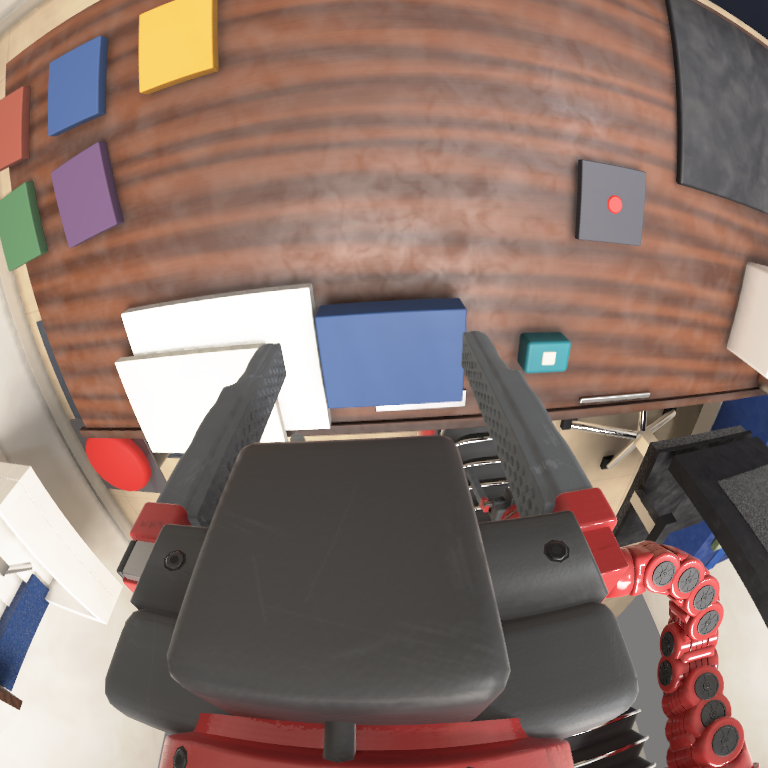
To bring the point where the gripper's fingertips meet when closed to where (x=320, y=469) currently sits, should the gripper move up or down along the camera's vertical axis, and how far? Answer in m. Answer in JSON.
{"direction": "down", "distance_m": 0.024}

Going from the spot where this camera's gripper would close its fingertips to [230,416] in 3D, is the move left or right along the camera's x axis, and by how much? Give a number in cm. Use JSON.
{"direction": "left", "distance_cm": 4.4}

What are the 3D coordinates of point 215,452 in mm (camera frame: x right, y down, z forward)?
(-48, 20, 99)

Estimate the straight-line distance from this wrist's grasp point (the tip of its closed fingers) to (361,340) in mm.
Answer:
283

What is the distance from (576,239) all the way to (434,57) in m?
0.30

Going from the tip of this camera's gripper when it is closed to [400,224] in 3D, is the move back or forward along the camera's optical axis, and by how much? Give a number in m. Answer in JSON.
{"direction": "forward", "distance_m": 0.272}

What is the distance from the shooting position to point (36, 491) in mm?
896

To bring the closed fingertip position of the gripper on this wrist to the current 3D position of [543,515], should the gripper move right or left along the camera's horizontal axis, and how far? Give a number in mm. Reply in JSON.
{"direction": "right", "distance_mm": 35}

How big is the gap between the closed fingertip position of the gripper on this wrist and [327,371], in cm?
30.7

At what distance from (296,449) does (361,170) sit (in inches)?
17.50

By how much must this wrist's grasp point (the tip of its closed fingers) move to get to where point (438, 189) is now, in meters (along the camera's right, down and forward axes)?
(0.072, -0.226, 0.249)

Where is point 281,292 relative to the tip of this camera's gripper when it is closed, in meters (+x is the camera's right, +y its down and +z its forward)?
(-0.125, -0.103, 0.289)

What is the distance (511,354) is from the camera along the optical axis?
21.03 inches

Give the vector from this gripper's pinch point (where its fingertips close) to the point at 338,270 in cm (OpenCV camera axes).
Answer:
(-5.4, -13.3, 30.1)

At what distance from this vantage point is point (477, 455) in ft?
3.55

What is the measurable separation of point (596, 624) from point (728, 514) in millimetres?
1157

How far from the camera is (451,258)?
1.518 feet

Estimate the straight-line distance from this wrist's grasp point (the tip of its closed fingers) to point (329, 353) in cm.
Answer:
29.4

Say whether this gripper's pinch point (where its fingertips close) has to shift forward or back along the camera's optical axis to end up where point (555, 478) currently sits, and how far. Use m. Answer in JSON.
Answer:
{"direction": "back", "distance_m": 0.086}

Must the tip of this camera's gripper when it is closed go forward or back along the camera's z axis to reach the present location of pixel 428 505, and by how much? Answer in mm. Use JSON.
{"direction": "back", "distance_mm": 128}
